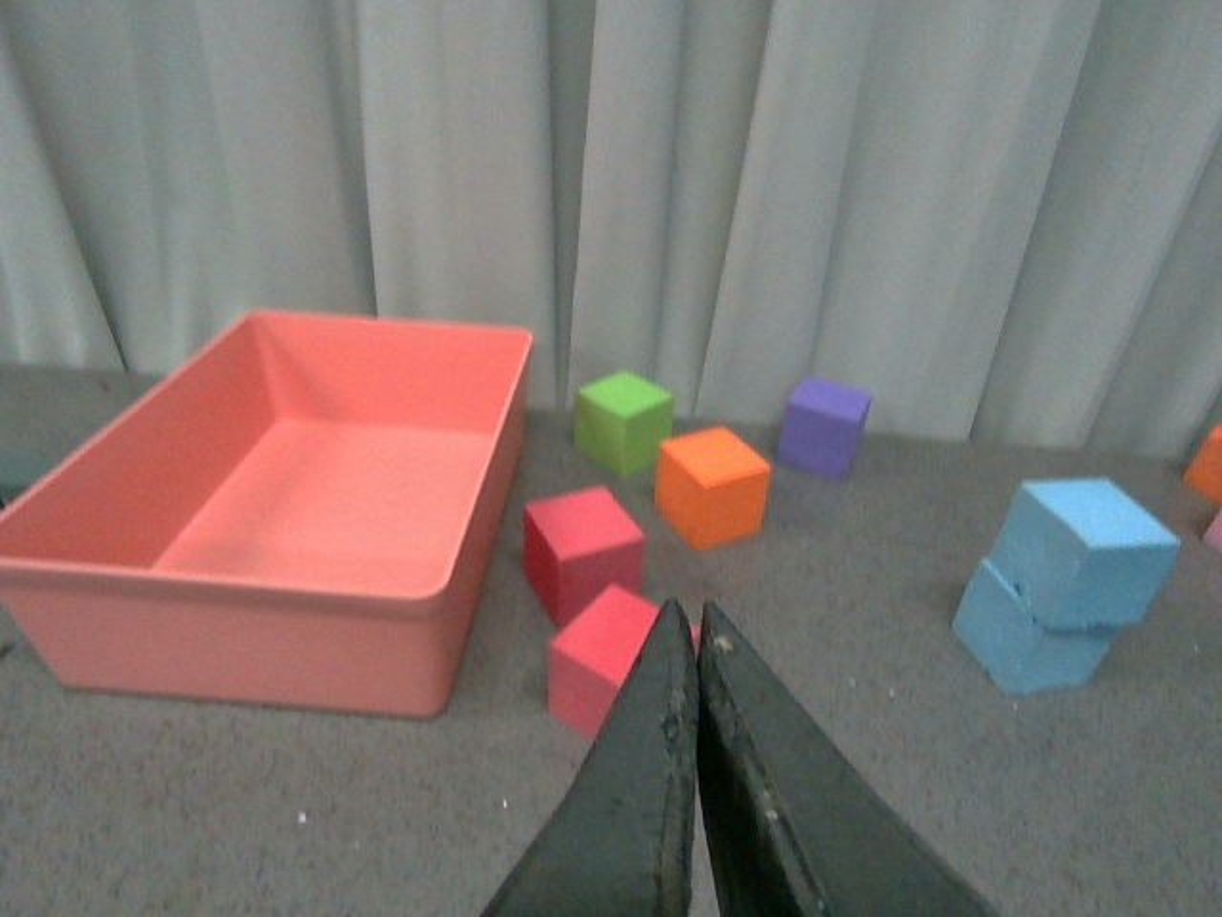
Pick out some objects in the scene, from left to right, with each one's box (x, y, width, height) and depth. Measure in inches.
pink plastic bin: [0, 311, 531, 405], 22.6 in
pink cube: [523, 485, 120, 142], 18.3 in
pink cube: [548, 585, 111, 156], 15.4 in
green cube: [575, 371, 99, 105], 24.1 in
orange cube: [655, 426, 116, 124], 20.9 in
purple cube: [777, 376, 94, 104], 25.1 in
light blue cube: [953, 560, 164, 135], 18.2 in
light blue cube: [989, 478, 191, 152], 15.6 in
orange cube: [1184, 424, 38, 80], 26.6 in

